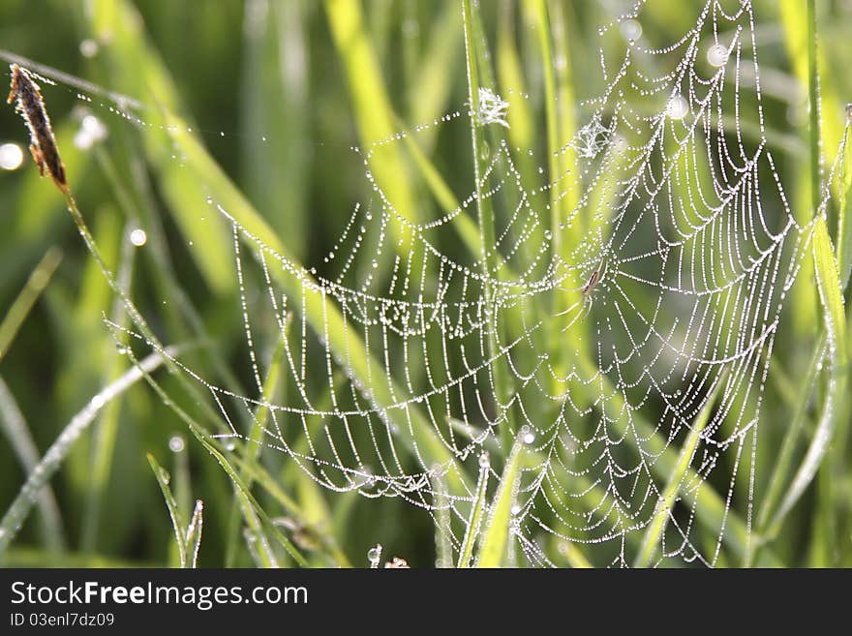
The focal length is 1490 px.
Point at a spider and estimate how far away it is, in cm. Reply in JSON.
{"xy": [585, 294], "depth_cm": 29.6}
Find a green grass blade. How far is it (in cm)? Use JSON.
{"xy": [834, 359], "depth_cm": 27.0}
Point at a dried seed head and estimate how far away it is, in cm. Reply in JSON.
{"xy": [37, 125], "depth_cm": 24.4}
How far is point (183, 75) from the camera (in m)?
0.42
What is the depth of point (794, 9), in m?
0.32
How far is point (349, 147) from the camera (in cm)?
40.8
